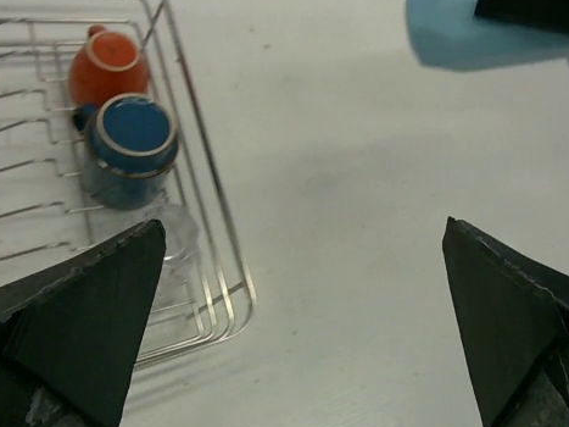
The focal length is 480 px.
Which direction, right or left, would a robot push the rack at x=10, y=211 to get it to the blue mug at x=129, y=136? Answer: right
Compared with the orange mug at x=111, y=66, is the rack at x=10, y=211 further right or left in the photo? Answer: left
